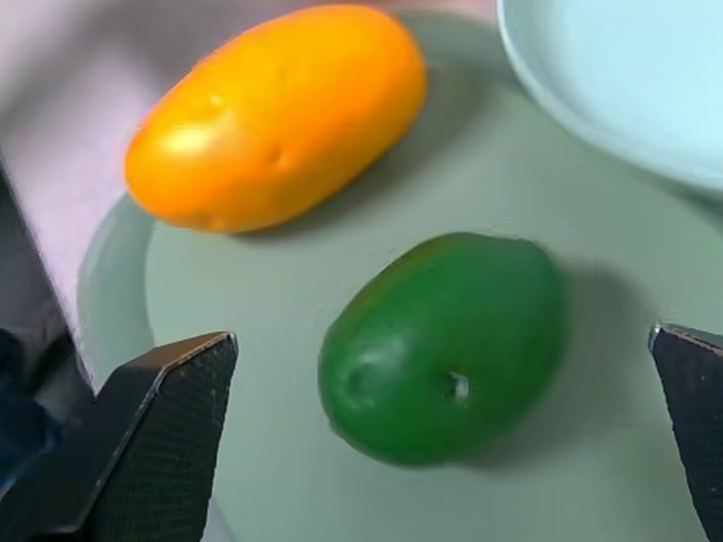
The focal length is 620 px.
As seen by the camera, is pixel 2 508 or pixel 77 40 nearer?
pixel 2 508

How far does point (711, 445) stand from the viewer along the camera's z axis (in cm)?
8.1

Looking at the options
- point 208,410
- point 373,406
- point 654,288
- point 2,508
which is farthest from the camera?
point 654,288

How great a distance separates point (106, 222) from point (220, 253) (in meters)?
0.072

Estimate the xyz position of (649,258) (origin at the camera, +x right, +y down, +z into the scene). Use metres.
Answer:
(0.085, -0.004, 0.181)

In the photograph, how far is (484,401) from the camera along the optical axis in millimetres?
144

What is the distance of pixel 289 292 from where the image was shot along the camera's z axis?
0.725ft

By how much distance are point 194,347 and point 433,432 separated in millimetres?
72

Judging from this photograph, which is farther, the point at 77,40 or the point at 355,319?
the point at 77,40

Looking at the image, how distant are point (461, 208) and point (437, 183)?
0.015 metres

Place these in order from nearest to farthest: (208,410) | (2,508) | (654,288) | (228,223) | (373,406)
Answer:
(2,508), (208,410), (373,406), (654,288), (228,223)

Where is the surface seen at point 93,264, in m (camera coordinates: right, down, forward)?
(-0.115, -0.002, 0.272)

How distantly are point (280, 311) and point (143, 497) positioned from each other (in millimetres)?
153

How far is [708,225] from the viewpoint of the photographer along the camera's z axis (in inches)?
7.07

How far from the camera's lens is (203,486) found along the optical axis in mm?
85

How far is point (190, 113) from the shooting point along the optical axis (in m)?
0.206

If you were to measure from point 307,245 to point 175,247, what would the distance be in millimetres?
61

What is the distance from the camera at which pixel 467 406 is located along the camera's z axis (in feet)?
0.470

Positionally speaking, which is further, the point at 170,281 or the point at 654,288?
the point at 170,281

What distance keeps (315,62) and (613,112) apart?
99mm

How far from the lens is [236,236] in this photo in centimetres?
24.4

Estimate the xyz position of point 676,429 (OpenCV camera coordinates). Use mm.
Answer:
(48, 24, 91)

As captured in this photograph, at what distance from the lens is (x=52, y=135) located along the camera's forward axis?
33.8 centimetres
